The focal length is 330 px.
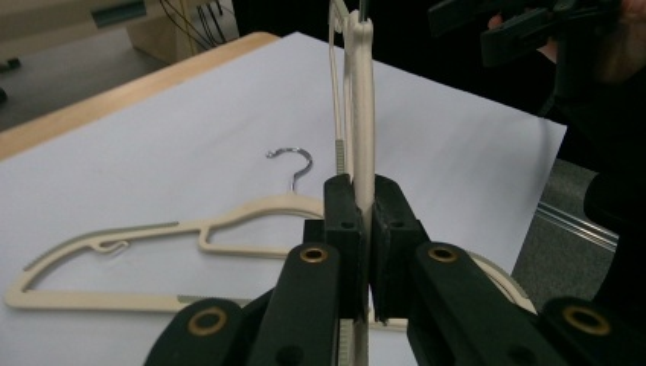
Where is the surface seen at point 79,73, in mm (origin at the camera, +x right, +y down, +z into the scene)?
(-1259, -565, 1696)

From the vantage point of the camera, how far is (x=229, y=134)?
41.8 cm

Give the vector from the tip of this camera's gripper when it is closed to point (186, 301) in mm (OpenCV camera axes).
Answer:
(-118, 86, 148)

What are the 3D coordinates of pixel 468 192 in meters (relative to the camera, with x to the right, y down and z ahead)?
(0.159, 0.011, 0.362)

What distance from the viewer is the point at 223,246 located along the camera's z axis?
0.979ft

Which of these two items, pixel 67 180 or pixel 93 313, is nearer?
pixel 93 313

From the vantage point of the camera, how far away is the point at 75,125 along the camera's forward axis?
17.67 inches

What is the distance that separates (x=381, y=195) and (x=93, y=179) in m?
0.37

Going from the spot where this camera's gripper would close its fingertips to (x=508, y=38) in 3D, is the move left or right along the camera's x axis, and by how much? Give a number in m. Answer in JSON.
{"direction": "right", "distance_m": 0.111}

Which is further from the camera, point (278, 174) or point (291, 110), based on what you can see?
point (291, 110)

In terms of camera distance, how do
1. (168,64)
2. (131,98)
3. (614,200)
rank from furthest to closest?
(168,64), (131,98), (614,200)

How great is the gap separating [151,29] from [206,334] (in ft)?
6.80

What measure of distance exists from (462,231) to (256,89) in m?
0.35

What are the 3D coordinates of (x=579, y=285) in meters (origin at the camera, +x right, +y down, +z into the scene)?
(0.793, 0.318, 1.014)

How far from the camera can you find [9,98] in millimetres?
1507

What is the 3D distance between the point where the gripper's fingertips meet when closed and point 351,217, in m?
0.03

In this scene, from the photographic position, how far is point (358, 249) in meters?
0.08

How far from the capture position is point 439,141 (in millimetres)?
427

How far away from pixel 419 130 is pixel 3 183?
479 millimetres

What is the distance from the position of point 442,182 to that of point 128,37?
2.30m

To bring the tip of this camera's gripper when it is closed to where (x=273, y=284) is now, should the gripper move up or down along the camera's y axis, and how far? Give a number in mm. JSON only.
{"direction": "down", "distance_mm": 78}

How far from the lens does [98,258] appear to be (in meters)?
0.29

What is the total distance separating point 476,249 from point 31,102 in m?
1.93

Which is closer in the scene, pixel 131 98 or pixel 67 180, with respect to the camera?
pixel 67 180

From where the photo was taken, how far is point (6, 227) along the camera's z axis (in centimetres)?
30.7

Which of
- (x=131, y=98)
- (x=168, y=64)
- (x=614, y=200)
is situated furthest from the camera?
(x=168, y=64)

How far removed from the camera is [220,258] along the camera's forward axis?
293 mm
